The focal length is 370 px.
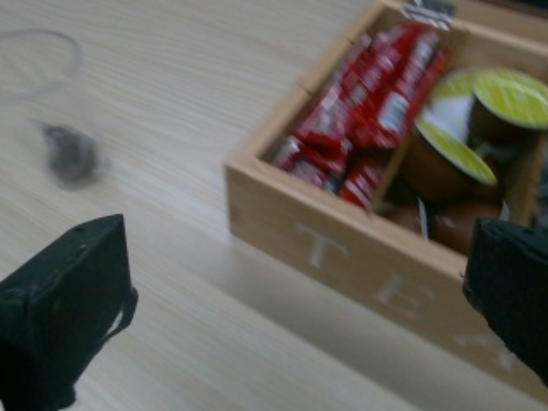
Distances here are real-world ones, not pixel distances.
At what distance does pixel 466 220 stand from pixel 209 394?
0.173m

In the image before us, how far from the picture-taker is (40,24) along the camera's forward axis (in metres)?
0.403

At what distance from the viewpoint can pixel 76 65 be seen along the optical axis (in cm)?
22.2

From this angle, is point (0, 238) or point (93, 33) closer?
point (0, 238)

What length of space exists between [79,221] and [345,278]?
0.617 ft

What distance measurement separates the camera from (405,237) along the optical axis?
0.181 meters

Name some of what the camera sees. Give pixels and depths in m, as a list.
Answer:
- cup [29,95]: 0.199 m

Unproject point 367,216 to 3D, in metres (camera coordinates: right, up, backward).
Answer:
(0.046, -0.006, -0.186)

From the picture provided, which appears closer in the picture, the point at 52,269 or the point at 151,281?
the point at 52,269

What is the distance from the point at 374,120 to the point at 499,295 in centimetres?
16.9

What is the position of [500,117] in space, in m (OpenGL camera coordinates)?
(0.134, 0.052, -0.223)

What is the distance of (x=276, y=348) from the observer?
219mm

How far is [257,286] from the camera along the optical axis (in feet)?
0.788

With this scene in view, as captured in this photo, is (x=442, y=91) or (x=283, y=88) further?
(x=283, y=88)

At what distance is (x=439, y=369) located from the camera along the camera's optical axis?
0.218 metres

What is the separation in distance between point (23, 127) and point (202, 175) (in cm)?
12.2

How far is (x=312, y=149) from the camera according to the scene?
0.234 m

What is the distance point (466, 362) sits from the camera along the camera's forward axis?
8.72 inches
